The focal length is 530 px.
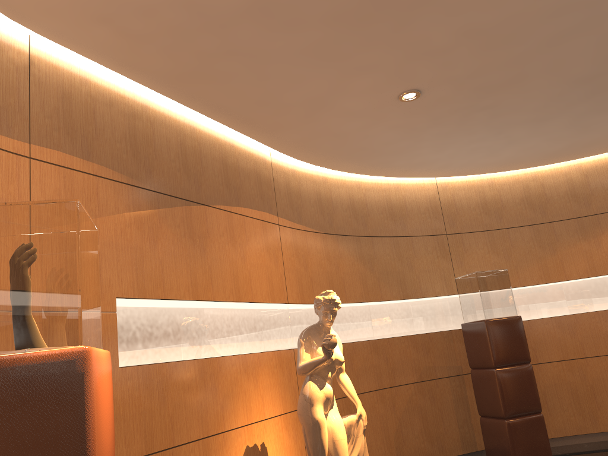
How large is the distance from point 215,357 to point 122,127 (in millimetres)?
1718

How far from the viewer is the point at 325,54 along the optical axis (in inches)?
139

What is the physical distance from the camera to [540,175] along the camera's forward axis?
6.73m

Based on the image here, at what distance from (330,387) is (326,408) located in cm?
15

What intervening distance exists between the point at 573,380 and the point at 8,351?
6.25 m

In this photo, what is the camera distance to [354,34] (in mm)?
3348

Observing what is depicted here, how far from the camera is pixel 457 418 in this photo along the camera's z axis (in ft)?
19.4

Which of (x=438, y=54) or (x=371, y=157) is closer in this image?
(x=438, y=54)

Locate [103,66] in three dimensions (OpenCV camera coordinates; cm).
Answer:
(-131, -105, 342)

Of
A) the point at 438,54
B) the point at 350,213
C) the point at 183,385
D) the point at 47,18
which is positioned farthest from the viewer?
the point at 350,213

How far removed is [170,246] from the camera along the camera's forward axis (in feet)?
11.9

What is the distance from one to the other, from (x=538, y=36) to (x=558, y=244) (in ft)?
11.8

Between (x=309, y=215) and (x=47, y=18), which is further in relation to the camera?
(x=309, y=215)

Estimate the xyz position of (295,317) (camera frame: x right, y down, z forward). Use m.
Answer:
(-0.07, 0.83, 4.86)

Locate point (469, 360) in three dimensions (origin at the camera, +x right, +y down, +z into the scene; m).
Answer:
(1.78, 1.42, 5.65)

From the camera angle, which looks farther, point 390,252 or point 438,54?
point 390,252

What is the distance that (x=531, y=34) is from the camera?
3620 millimetres

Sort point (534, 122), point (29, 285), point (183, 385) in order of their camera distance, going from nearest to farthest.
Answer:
point (29, 285)
point (183, 385)
point (534, 122)

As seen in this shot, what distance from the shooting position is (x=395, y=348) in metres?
5.80

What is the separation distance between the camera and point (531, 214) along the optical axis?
21.8 feet

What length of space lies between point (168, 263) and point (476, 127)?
327 cm

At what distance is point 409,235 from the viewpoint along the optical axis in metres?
6.33

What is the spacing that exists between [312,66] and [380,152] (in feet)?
6.51
